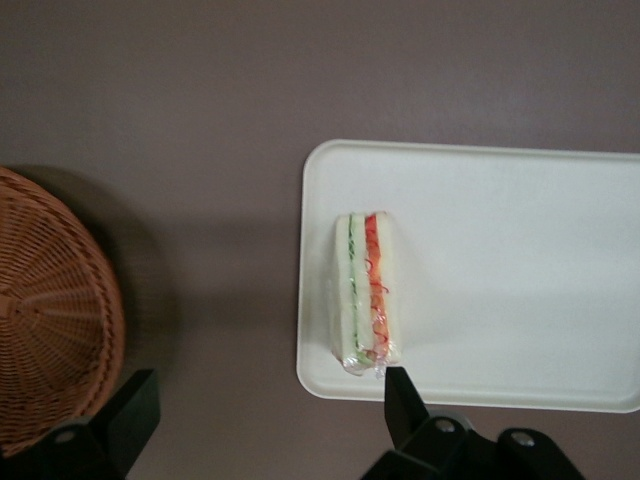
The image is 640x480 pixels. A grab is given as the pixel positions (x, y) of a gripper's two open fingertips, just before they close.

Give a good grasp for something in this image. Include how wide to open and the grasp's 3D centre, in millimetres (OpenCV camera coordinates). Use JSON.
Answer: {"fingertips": [[330, 307], [408, 346]], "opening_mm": 75, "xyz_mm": [40, 70, 329]}

